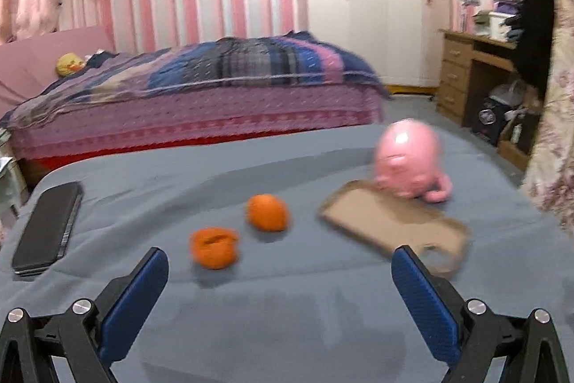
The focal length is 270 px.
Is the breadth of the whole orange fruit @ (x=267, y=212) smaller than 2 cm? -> no
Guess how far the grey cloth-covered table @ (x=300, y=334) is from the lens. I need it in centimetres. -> 16.6 cm
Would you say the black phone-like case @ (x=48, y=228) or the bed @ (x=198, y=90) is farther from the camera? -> the bed
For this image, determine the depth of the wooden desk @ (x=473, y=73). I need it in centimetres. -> 156.1 cm
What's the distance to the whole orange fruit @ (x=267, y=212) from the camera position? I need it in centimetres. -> 25.4 cm
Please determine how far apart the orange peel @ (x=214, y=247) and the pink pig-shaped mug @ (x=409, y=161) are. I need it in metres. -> 0.205 m
